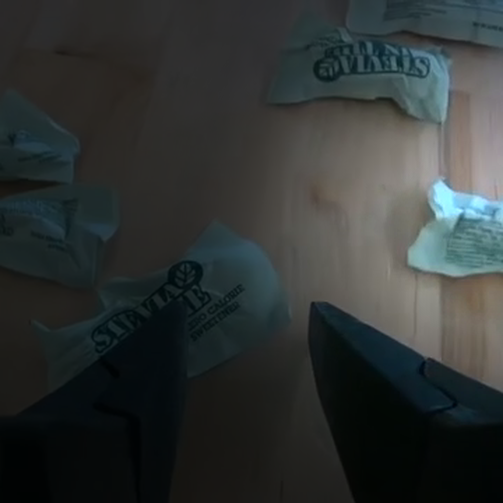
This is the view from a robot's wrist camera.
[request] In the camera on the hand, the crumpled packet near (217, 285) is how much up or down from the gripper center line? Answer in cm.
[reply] 0.9 cm up
